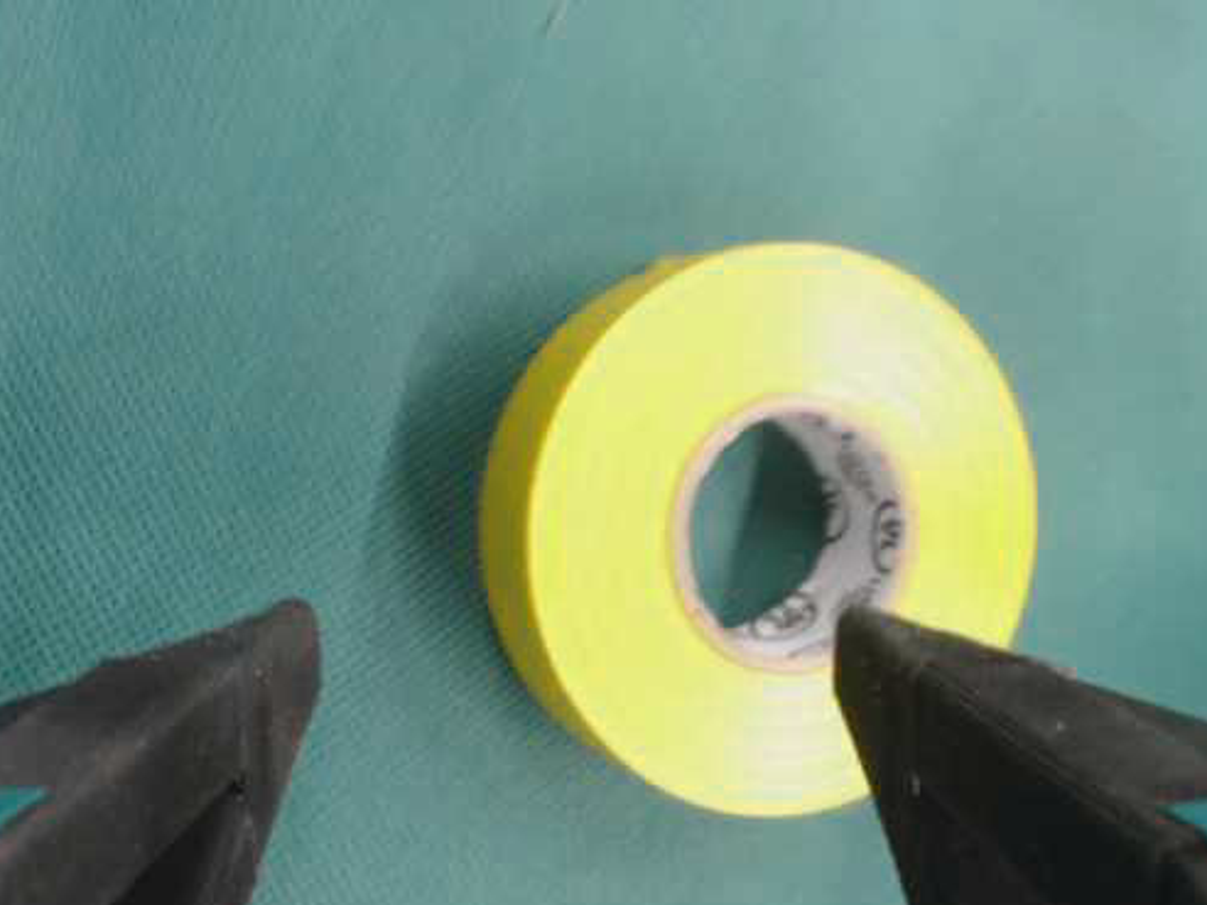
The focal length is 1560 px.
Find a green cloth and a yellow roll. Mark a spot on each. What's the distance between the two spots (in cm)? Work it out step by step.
Green cloth: pixel (170, 295), depth ~ 19.3 cm
Yellow roll: pixel (820, 342), depth ~ 21.0 cm
Offset in the image plane ~ 8.3 cm
Depth offset = 21.0 - 19.3 = 1.7 cm
Total distance = sqrt(offset in the image plane**2 + depth offset**2) = sqrt(8.3**2 + 1.7**2) = 8.5 cm
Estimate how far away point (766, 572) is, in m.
0.231
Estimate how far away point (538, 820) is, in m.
0.219
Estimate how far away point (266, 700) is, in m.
0.147
